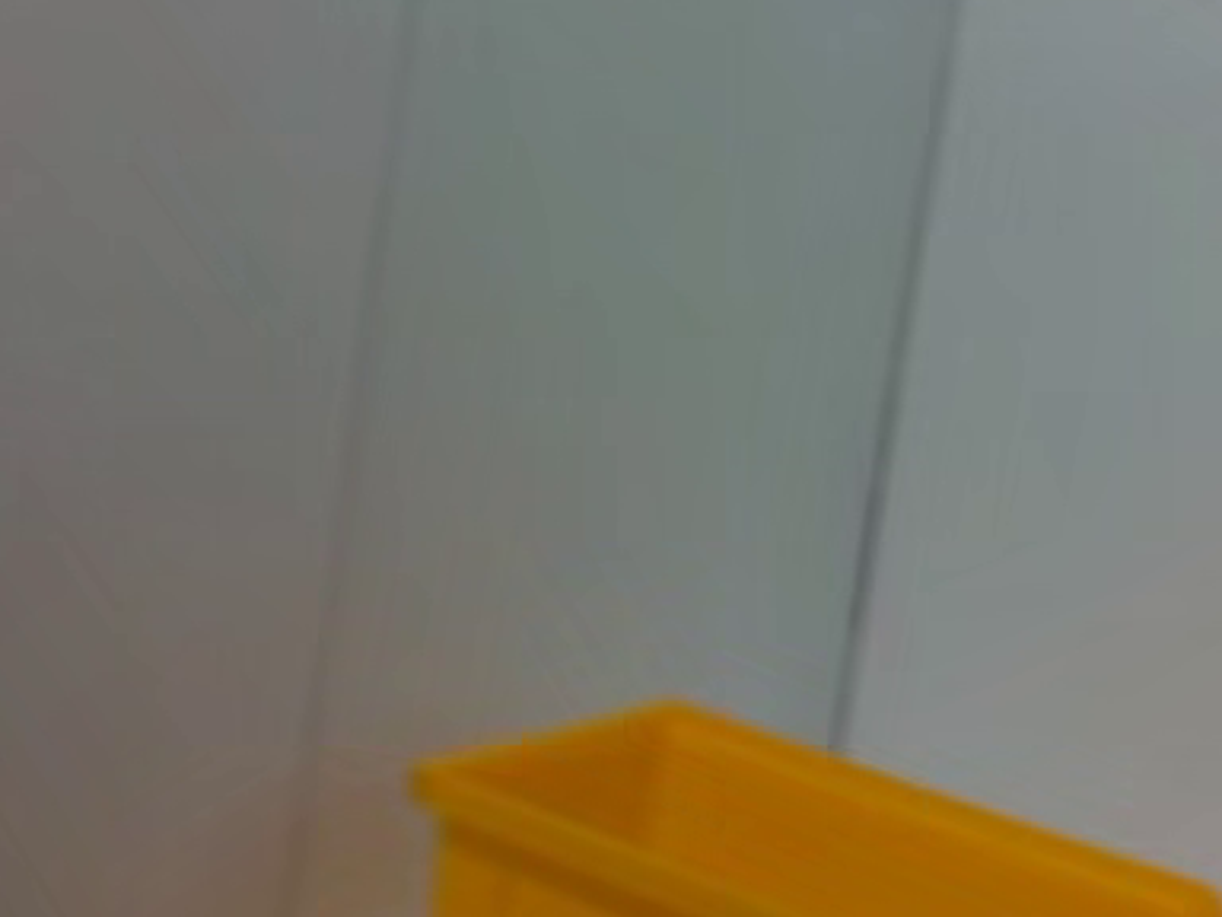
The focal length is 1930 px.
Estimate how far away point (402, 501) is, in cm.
61.2
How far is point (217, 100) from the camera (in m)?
0.515
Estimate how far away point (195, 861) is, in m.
0.558
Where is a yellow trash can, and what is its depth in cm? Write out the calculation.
Location: (844, 896)
Edge pixels: (434, 877), (1185, 877)
Size in the image = 1185 − 434 = 751 px
Real size ≈ 21.2 cm
Distance from the camera = focal length × real size / size in the image = 1930 × 21.2 / 751 = 54.5 cm
